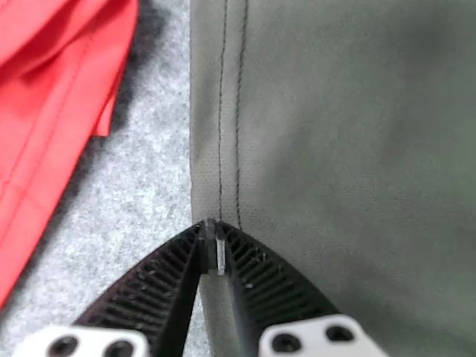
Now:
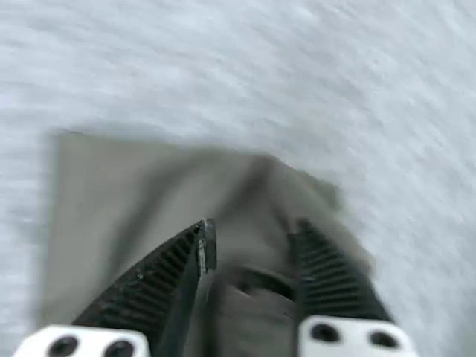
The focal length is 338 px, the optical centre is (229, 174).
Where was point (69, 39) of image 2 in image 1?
out of view
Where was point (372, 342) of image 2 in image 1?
on the gripper
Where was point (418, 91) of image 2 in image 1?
out of view
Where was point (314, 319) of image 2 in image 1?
on the gripper
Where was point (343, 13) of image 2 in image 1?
out of view
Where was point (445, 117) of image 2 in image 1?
out of view
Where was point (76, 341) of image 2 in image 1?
on the gripper
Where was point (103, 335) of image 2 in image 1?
on the gripper
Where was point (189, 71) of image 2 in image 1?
out of view
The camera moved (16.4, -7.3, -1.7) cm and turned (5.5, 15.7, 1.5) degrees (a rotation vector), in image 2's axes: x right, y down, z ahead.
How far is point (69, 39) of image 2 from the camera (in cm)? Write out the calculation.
In image 1: out of view, so can't triangulate
Depth by eye ≈ 18.0 cm
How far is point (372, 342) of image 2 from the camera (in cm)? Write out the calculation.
In image 1: it moves with the camera, so can't triangulate
Depth by eye ≈ 7.3 cm
